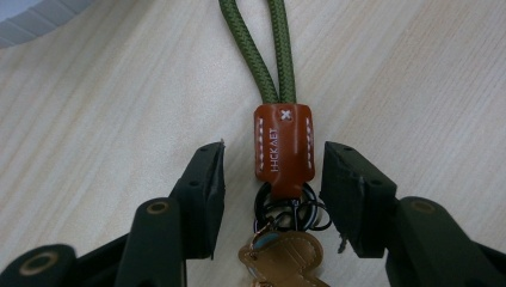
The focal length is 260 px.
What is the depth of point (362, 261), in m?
0.118
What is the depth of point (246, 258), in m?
0.109
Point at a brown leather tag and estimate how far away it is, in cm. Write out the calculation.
Location: (284, 147)
Endpoints: (282, 103), (286, 197)
Apparent size = √((286 - 282)² + (197 - 103)²) = 94 px
Actual size ≈ 3.9 cm
Distance = focal length × actual size / apparent size = 260 × 3.9 / 94 = 10.8 cm
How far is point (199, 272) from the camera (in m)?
0.119
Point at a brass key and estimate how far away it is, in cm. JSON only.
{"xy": [281, 254], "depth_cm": 10.4}
